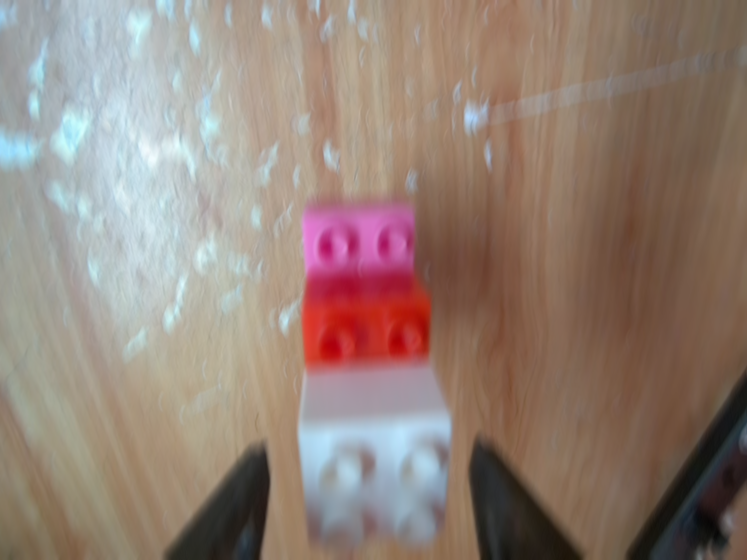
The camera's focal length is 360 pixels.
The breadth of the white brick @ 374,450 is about 3.1 centimeters.
